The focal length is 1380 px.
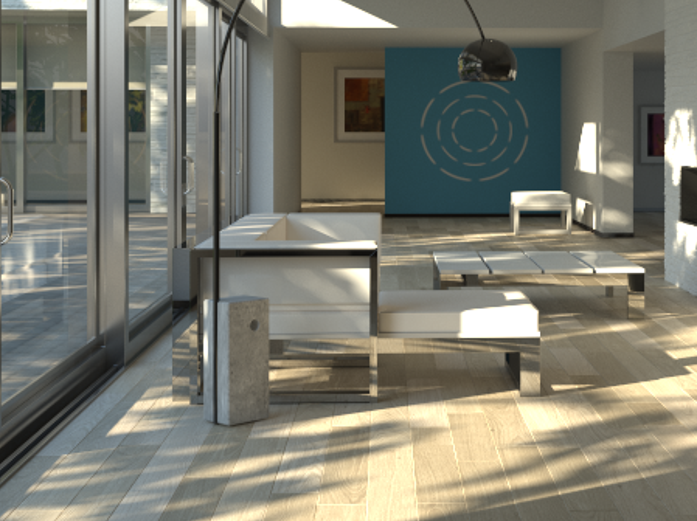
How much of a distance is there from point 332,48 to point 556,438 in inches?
525

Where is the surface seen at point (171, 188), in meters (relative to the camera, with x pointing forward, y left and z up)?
(8.37, 1.06, 0.44)

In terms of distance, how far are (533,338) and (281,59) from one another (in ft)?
32.6

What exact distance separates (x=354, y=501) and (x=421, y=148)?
44.5 feet

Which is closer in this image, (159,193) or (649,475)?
(649,475)

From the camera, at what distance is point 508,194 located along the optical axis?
17688 millimetres

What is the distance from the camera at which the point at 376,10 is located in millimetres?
14113

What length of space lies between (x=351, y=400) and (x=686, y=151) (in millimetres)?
4527

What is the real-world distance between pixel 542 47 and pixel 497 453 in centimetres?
1310

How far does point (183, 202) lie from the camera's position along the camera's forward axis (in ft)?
28.1

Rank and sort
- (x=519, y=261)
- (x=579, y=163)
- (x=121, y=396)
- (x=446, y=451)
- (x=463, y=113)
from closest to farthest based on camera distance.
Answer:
(x=446, y=451), (x=121, y=396), (x=519, y=261), (x=579, y=163), (x=463, y=113)

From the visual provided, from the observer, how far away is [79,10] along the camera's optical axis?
245 inches

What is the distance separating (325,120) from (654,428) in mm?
16562

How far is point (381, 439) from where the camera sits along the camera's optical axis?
16.9 ft

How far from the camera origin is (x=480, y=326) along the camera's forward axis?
5.86m

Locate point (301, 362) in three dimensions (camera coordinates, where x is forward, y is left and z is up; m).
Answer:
(6.67, 0.22, -0.48)

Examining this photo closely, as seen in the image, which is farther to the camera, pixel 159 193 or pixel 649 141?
pixel 649 141

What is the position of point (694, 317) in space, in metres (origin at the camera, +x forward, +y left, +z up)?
(8.26, -2.09, -0.35)

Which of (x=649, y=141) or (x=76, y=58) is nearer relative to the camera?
(x=76, y=58)

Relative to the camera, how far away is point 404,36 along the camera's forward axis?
610 inches

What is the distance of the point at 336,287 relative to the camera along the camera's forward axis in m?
5.85

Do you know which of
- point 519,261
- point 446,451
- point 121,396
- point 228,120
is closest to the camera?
point 446,451

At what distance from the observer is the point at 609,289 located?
928 cm
